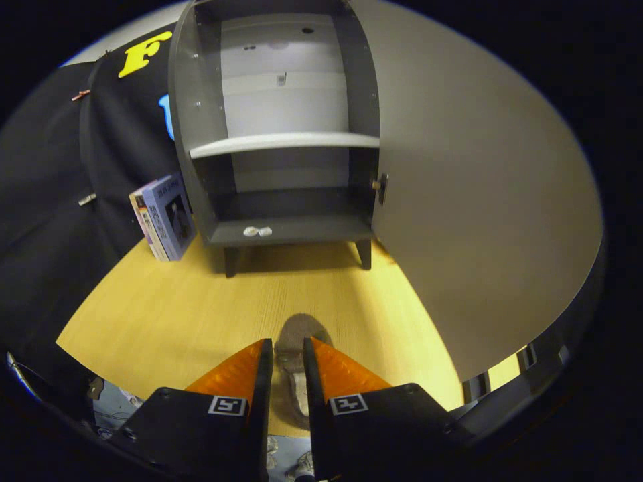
> Say the depth of the wooden floor located at (170, 315).
[A] 57.7 cm [B] 35.9 cm [C] 22.3 cm [D] 92.6 cm
B
> I'd like the distance from the camera to the point at (294, 154).
[A] 116.3 cm [B] 60.7 cm [C] 31.7 cm
B
> Please report the distance between the lens and the point at (373, 393).
[A] 6.4 cm [B] 3.2 cm
A
> hey which is further back, the point at (296, 256) or the point at (231, 269)
[A] the point at (231, 269) [B] the point at (296, 256)
B
> 20 cm — is the point at (251, 231) closer than that to the camera?
[A] No [B] Yes
A
> Could you estimate how far the point at (351, 316) is from the camera?
[A] 39.2 cm [B] 18.5 cm
A
